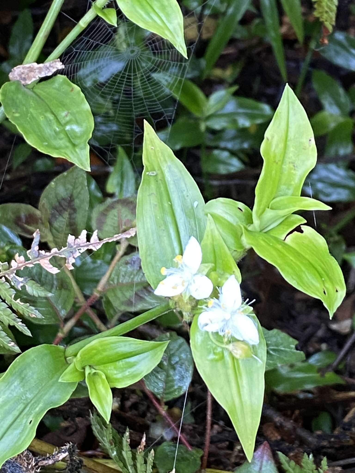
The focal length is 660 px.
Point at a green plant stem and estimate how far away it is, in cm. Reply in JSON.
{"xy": [121, 328], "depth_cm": 17.9}
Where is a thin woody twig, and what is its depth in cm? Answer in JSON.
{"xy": [93, 295], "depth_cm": 20.6}
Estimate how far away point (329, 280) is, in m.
0.171
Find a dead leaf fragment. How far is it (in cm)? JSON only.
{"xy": [34, 71], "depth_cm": 17.5}
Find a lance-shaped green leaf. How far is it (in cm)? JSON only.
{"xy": [166, 208], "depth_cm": 17.7}
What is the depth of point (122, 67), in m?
0.261
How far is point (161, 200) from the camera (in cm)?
17.8
